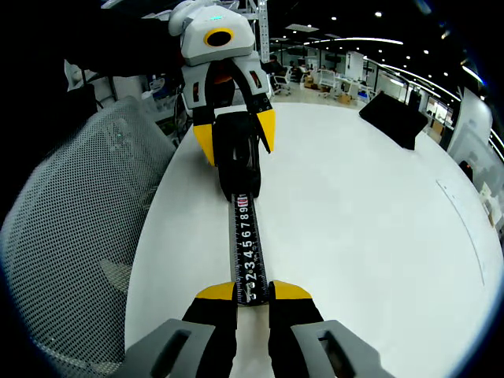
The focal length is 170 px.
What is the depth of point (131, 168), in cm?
20.8
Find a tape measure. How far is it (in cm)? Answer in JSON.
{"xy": [250, 279], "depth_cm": 11.4}
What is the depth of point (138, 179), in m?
0.217
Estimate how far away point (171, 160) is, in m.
0.271
